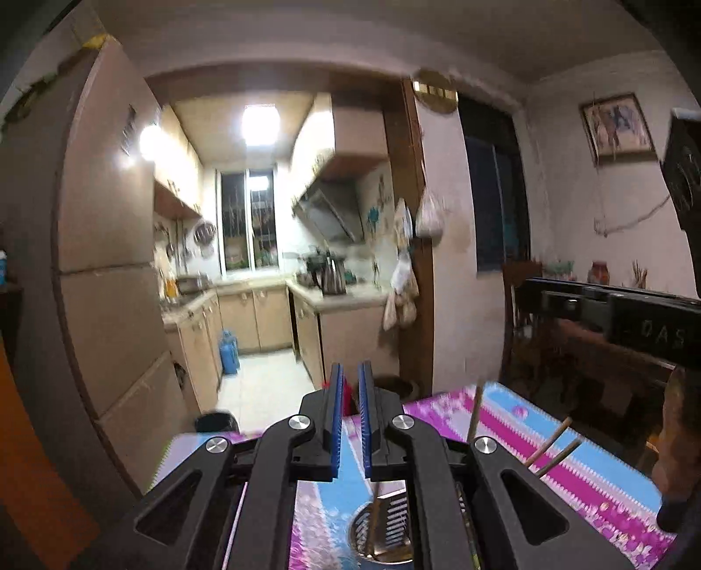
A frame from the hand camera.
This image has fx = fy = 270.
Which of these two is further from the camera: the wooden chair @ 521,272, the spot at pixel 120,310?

the wooden chair @ 521,272

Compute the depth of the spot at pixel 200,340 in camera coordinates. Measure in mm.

about 1697 mm

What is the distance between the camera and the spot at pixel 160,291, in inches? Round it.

about 81 in

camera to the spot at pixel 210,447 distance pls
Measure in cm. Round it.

about 6 cm

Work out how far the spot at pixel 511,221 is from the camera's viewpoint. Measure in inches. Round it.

about 69 in

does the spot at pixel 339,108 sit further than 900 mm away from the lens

yes

